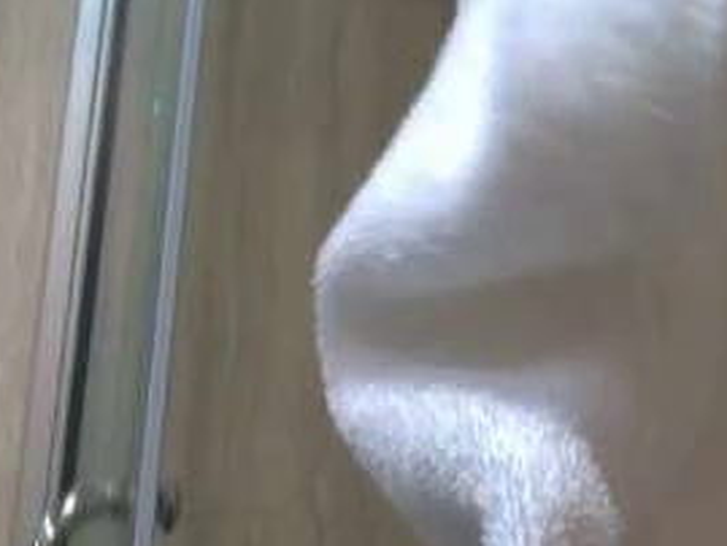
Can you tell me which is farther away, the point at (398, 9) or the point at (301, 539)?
point at (398, 9)
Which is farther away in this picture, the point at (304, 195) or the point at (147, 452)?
point at (304, 195)
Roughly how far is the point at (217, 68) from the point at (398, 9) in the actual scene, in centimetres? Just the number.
23.7
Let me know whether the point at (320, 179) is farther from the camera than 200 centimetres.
no
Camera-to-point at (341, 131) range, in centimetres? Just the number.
106.2
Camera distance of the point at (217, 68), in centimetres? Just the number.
101.9
